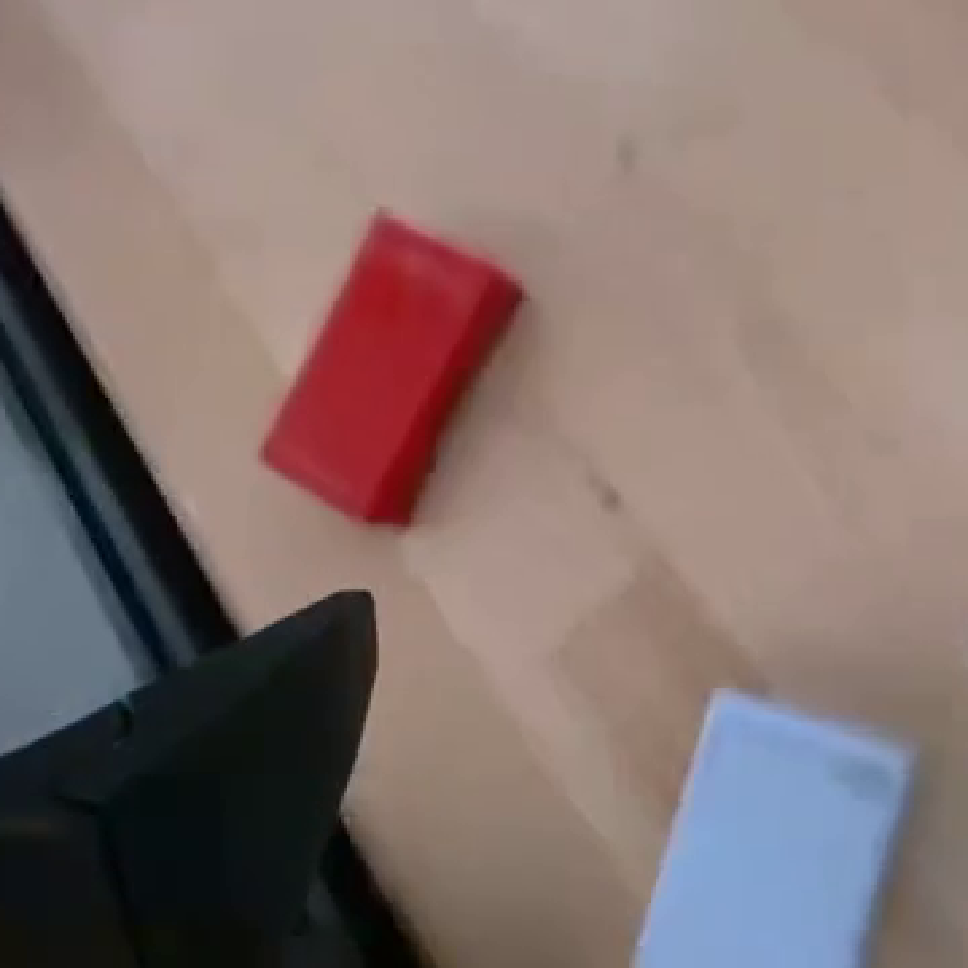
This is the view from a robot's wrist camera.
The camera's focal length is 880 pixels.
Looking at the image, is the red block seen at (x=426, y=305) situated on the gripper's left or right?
Left.
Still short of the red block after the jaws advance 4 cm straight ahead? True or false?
True.
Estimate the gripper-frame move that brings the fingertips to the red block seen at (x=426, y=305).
4.9 cm to the left, 2.5 cm up and 9.3 cm forward.
